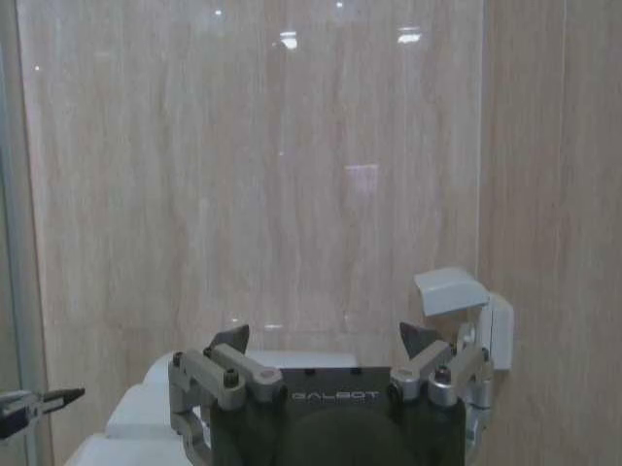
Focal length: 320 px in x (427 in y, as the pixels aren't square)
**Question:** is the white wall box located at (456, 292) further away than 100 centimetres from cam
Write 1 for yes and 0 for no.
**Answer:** 0

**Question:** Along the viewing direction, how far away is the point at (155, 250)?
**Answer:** 75.0 centimetres

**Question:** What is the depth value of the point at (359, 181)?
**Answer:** 69.8 centimetres

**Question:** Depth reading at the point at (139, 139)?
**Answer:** 73.7 centimetres

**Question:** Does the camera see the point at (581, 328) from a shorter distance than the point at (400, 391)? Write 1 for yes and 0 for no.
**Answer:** 0

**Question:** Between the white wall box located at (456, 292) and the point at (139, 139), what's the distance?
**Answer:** 72.9 centimetres

